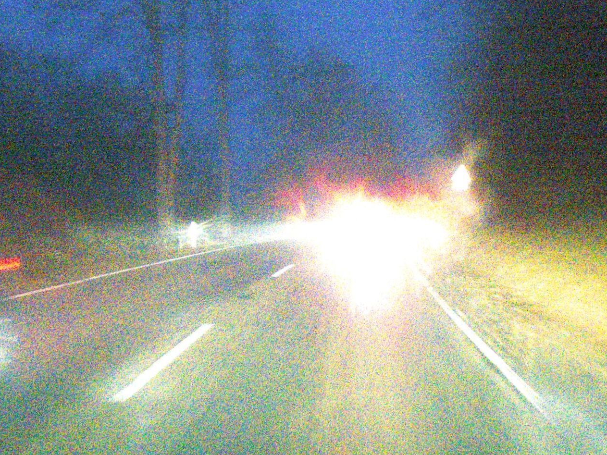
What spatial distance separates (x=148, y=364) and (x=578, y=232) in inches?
392

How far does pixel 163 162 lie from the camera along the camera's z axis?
41921mm

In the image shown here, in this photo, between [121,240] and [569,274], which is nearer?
[569,274]

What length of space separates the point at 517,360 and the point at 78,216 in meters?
24.5

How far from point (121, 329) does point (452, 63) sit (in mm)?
26748

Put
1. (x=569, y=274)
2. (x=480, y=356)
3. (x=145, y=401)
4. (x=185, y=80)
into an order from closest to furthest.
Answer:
(x=145, y=401) < (x=480, y=356) < (x=569, y=274) < (x=185, y=80)

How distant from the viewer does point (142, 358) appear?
7.91 metres

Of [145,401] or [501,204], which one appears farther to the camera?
[501,204]

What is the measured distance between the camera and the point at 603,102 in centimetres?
2036

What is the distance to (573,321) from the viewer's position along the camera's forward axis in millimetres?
10059

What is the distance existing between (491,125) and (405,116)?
151 inches

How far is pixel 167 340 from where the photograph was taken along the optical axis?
873 cm

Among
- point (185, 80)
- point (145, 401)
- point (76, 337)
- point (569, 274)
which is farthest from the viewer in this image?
point (185, 80)

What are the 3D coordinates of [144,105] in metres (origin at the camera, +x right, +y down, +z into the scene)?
(-8.34, -6.15, 41.50)

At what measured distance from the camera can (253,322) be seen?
10.5 metres

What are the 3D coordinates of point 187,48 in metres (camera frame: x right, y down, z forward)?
(-6.29, -9.27, 42.34)

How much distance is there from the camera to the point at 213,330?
9810 mm

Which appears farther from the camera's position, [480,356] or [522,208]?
[522,208]

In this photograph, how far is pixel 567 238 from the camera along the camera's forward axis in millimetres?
14675

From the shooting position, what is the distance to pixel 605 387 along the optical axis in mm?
6220

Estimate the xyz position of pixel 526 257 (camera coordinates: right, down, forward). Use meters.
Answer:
(4.60, 0.60, 15.76)

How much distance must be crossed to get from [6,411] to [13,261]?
1.34m

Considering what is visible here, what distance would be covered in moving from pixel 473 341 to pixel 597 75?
12.0m
